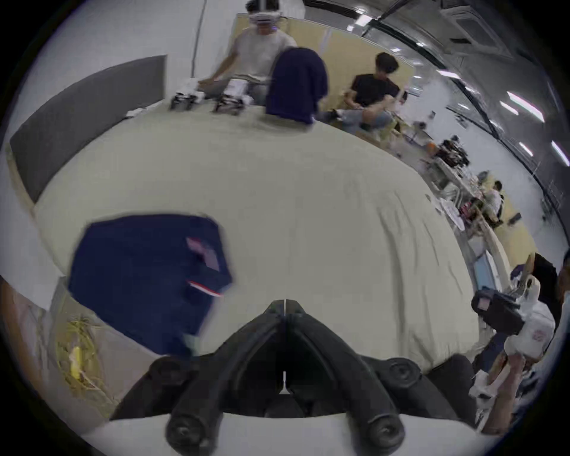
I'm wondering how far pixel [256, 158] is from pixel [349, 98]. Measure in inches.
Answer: 57.8 in.
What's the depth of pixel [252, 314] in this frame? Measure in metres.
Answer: 0.228 m.
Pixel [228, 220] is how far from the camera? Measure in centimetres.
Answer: 31.7 cm.
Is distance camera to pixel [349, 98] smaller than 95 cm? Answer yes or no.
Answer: No.
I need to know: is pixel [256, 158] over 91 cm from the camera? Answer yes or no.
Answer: No.
